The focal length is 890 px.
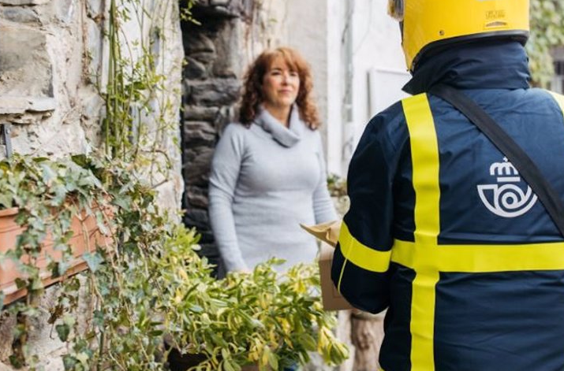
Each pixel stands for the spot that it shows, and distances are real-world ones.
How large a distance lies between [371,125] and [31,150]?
0.92 meters

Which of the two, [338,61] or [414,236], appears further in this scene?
[338,61]

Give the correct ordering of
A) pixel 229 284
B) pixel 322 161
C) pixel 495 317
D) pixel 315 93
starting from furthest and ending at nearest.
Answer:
pixel 315 93, pixel 322 161, pixel 229 284, pixel 495 317

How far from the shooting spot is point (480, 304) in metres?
1.82

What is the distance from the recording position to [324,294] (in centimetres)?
219

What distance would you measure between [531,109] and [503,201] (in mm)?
219

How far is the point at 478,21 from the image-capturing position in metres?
1.89

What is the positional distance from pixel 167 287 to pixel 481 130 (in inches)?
47.3

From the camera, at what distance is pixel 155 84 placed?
9.61 ft

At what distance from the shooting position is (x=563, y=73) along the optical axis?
10237 mm

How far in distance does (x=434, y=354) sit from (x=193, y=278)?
4.23 ft

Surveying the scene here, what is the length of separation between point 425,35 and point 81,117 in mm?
1126

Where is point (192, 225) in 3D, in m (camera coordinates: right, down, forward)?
(-0.43, 0.19, 4.27)

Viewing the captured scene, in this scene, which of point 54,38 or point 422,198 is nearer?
point 422,198

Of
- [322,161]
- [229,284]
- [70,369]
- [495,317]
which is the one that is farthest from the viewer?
[322,161]

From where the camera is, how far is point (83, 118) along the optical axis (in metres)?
2.62

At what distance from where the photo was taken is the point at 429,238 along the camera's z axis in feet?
6.05

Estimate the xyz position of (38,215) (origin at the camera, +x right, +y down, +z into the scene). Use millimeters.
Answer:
(-510, 62, 1859)

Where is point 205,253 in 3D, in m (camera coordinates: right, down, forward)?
(-0.36, 0.32, 4.22)

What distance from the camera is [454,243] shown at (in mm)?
1828

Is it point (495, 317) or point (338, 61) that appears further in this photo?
point (338, 61)

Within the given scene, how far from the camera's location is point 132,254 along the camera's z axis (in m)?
2.44

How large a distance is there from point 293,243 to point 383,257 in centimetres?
171
